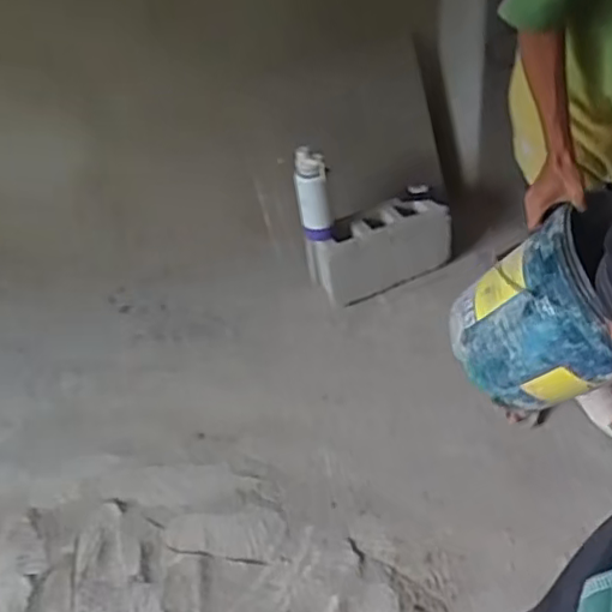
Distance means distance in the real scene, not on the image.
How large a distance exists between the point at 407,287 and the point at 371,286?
0.118 m

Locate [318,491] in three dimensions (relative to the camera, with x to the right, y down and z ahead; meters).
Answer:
(0.028, 0.414, 1.599)

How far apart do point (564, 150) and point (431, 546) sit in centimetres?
84.1

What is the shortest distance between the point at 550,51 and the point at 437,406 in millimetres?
970

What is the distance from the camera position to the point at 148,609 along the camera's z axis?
1.451 metres

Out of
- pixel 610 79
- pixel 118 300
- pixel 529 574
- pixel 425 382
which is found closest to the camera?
pixel 610 79

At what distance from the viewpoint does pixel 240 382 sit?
190.4cm

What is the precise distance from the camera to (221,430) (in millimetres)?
1823

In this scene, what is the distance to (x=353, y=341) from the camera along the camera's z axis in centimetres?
194.2

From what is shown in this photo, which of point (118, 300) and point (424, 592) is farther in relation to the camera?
point (118, 300)

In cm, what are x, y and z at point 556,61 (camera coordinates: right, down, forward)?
(36.4, -35.5, 103.0)

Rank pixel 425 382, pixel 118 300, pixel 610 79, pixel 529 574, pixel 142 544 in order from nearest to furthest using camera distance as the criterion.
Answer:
pixel 610 79, pixel 529 574, pixel 142 544, pixel 425 382, pixel 118 300

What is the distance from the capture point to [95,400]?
190.9cm

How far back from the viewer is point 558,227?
3.427 ft

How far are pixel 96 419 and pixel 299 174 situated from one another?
2.642 feet

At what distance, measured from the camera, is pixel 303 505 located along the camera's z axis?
157.6 centimetres

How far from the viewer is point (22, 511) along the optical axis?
163.6 cm

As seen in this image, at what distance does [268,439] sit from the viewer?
1.735 metres

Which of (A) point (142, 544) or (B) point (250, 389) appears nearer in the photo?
(A) point (142, 544)

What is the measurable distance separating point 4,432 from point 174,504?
1.631 ft

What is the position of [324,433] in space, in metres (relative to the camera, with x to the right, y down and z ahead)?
(0.045, 0.311, 1.743)

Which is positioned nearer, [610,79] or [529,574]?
[610,79]

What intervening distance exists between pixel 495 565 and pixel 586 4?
1.030m
